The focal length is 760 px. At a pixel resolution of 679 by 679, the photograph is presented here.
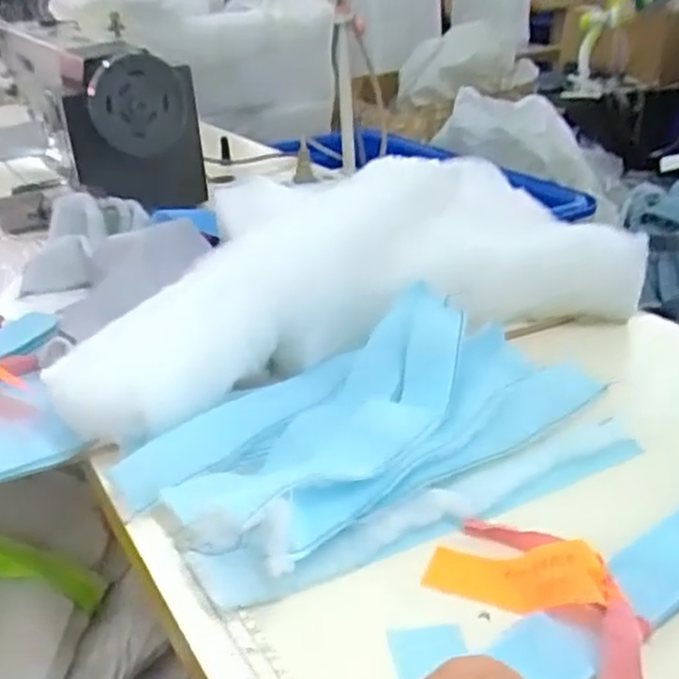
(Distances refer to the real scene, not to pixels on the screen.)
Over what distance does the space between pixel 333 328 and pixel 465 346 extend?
0.105 m

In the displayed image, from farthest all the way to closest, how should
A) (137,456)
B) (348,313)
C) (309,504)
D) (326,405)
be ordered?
(348,313), (326,405), (137,456), (309,504)

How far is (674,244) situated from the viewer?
144.2cm

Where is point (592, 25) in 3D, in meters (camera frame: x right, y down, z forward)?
(0.839, -1.042, 2.616)

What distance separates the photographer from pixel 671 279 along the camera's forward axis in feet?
4.676

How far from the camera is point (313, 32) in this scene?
188.0 cm

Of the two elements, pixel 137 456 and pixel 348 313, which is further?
pixel 348 313

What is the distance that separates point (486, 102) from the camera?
64.25 inches

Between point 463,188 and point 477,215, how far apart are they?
27 mm

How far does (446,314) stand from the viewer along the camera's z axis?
24.94 inches

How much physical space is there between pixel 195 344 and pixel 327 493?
176 mm

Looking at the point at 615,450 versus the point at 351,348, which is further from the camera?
the point at 351,348

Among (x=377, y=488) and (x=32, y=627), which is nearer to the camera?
(x=377, y=488)

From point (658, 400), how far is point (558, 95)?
228.5cm

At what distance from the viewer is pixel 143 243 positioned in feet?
2.494

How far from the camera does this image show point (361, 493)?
18.44 inches

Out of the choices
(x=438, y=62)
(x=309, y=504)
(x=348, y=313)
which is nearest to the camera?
(x=309, y=504)

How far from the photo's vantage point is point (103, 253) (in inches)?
30.91

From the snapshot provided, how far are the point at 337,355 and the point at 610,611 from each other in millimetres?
290

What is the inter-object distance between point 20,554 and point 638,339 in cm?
58.2

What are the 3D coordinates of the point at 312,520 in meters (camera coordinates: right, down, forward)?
(-0.016, 0.107, 0.442)

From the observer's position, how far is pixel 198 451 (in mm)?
514

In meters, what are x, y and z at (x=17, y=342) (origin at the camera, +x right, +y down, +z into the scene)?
(-0.298, 0.003, 0.687)
